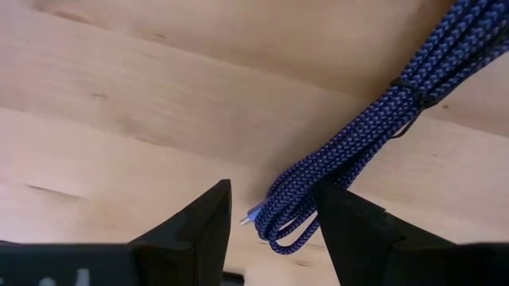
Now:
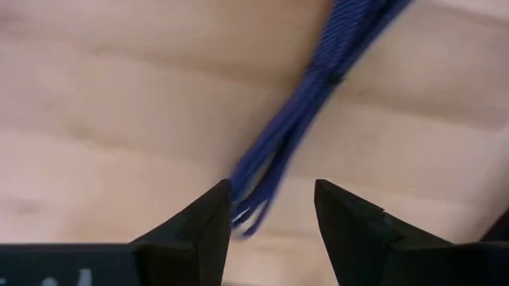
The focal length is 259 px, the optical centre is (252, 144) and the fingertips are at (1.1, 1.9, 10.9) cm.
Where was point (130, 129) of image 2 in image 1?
[176, 126]
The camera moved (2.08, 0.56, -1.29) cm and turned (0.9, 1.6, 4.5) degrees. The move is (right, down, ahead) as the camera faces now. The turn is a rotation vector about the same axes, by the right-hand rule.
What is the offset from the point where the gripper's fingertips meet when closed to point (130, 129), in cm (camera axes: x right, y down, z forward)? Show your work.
Match in image 1: (176, 126)
Lens distortion: small
Without the rotation = (176, 126) rotated by (-0.9, -1.6, -4.5) degrees = (167, 136)
Parallax in x = 167 − 130 = 37 px
Pixels from centre = 167 − 252 = -85 px
Depth = (focal length × move right − pixels from centre × move ahead) ÷ parallax = (259 × 2.08 − (-85) × (-1.29)) ÷ 37 = (538.72 − 109.65) ÷ 37 = 429.07 ÷ 37 = 11.6 cm
Right of the camera = (x − centre x) × depth ÷ focal length = (130 − 252) × 11.6 ÷ 259 = -5.5 cm
Down from the camera = (y − centre y) × depth ÷ focal length = (129 − 144) × 11.6 ÷ 259 = -0.7 cm
From the fingertips = (right, down, depth) − fingertips = (-5.5, -0.7, 11.6) − (1.1, 1.9, 10.9) = (-6.6, -2.6, 0.7) cm
If I closed now, would that point be between the fingertips? no
